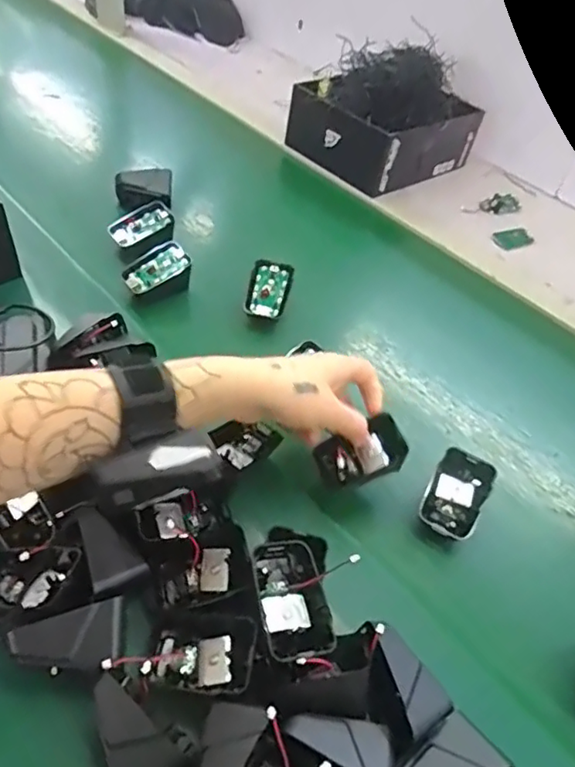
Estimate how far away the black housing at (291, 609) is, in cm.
36.6
